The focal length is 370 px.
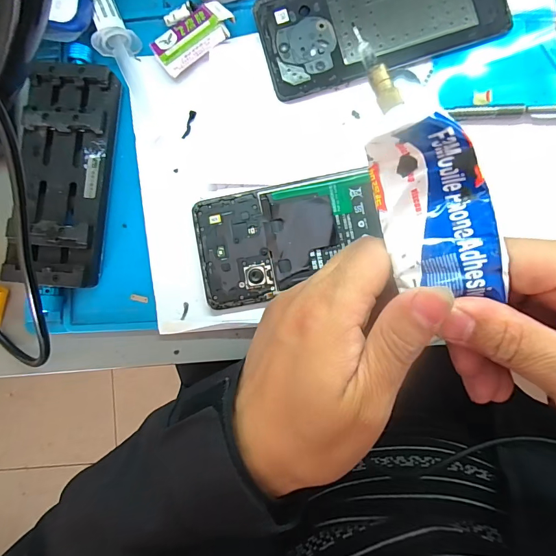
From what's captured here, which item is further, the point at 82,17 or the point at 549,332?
the point at 82,17

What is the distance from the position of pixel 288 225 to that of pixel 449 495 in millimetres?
230

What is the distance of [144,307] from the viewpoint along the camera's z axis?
0.26m

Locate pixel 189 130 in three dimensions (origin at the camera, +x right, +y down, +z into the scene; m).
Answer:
(-0.064, -0.106, 0.260)

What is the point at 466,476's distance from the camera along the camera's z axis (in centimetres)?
30.3

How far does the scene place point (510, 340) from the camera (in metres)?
0.15

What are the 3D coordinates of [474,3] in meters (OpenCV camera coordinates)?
(0.131, -0.183, 0.243)

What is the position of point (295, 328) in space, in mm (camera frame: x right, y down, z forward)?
(8, 22, 167)

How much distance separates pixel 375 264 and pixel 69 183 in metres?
0.21

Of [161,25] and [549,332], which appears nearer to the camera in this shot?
[549,332]

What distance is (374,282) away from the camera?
6.61 inches

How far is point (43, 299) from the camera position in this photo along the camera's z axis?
0.803 ft

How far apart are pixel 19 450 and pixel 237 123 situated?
1.27 meters

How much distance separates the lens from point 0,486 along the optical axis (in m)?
1.07

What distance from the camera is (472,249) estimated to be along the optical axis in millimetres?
155

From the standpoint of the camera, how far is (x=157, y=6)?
26.4 centimetres

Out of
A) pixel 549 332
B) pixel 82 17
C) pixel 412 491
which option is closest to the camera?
pixel 549 332

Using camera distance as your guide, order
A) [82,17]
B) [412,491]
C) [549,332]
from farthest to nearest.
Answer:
[412,491], [82,17], [549,332]

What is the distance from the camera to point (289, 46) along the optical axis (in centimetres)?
25.1

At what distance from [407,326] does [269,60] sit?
8.18 inches

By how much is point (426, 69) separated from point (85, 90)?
0.24 metres

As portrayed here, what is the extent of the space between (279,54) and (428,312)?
8.13 inches

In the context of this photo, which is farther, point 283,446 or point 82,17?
point 82,17
